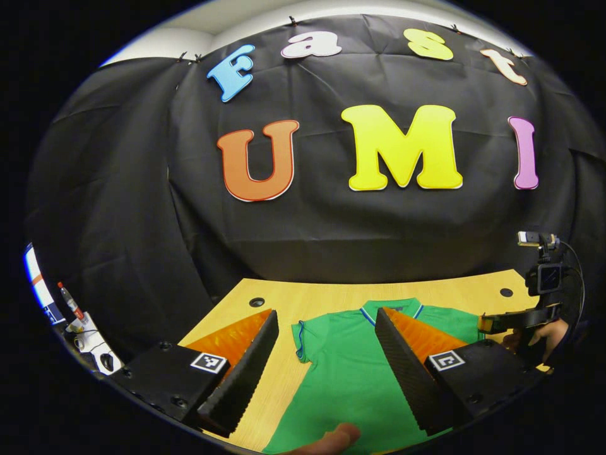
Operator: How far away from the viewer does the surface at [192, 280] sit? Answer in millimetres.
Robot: 757
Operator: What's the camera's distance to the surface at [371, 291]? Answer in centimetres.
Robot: 55.8
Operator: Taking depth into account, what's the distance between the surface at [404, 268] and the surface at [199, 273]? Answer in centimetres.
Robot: 81.2
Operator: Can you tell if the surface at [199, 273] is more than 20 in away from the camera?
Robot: Yes
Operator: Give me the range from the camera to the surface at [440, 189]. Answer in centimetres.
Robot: 45.3
